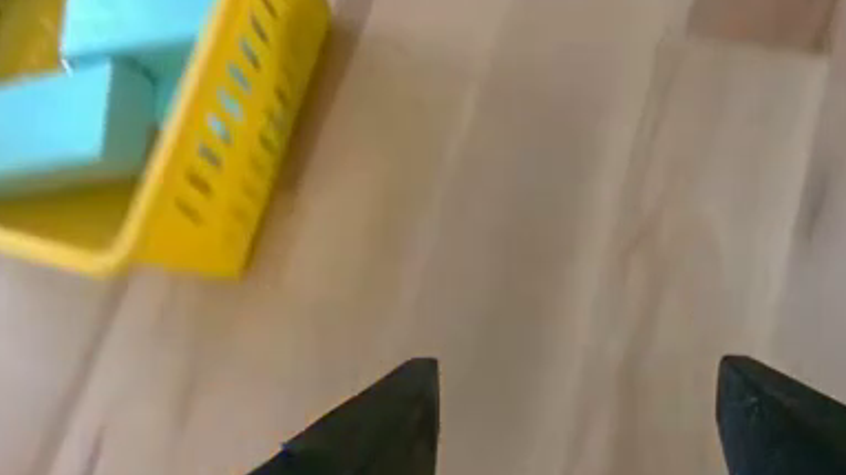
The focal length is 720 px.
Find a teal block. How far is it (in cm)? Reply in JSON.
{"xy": [27, 138], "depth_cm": 20.1}
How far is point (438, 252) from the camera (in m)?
0.192
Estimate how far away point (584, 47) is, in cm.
20.0
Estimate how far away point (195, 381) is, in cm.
19.8
